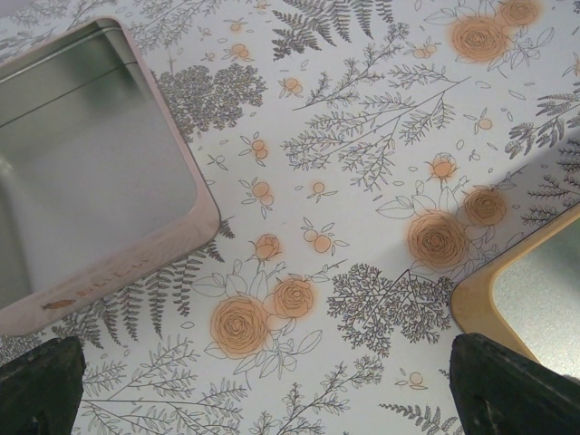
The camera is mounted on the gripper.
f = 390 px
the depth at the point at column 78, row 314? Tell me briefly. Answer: 10.7 inches, roughly.
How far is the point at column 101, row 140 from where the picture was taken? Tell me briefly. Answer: Looks like 12.6 inches.
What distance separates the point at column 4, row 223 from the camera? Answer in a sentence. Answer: The depth is 11.9 inches.
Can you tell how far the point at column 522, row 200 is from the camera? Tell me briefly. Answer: Somewhere near 11.1 inches.
